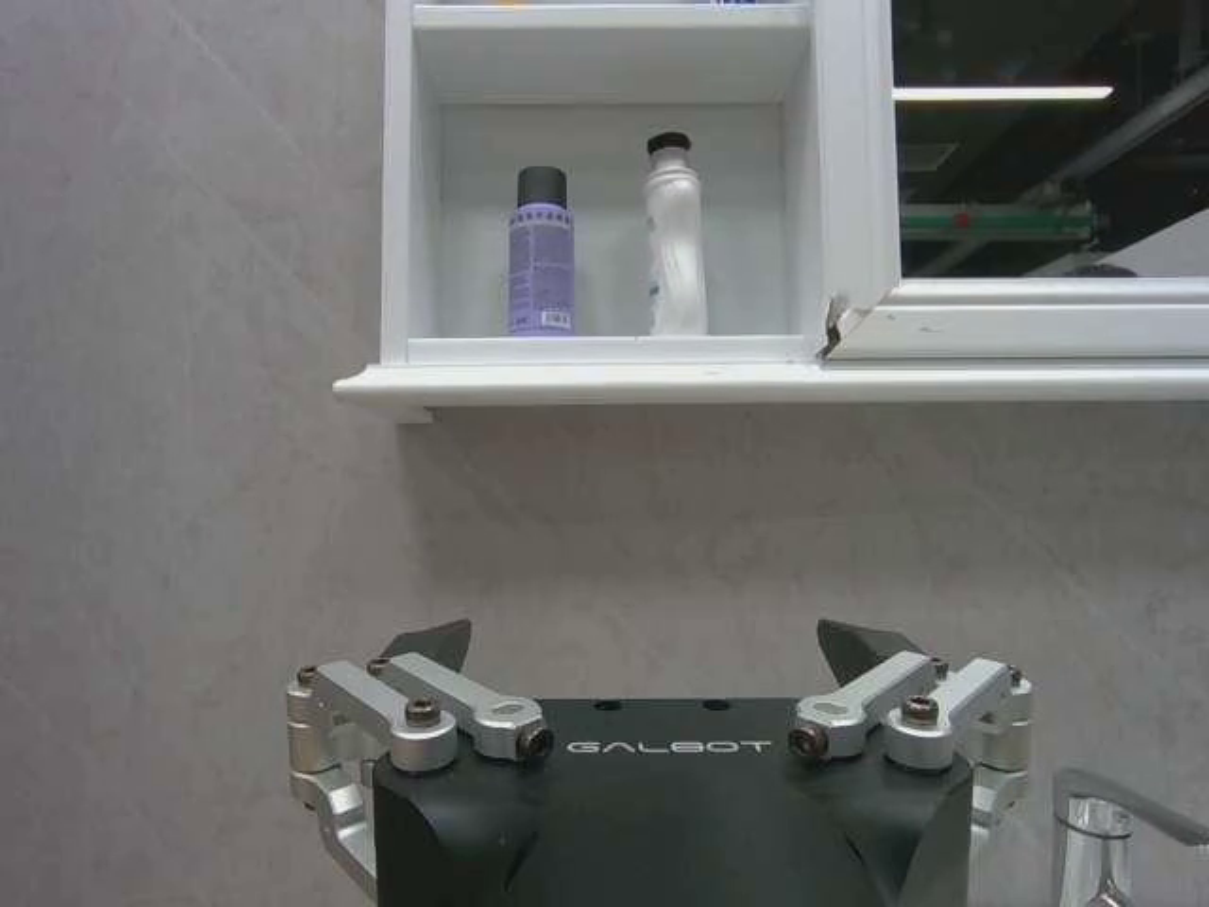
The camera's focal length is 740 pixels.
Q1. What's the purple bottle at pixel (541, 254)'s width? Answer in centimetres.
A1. about 4.3cm

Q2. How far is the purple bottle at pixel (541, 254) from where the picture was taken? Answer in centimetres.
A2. about 48.6cm

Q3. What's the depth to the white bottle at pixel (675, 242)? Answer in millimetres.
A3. about 498mm

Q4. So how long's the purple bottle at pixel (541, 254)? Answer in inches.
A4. about 4.6in

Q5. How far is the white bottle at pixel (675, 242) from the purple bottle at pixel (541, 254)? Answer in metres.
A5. about 0.090m

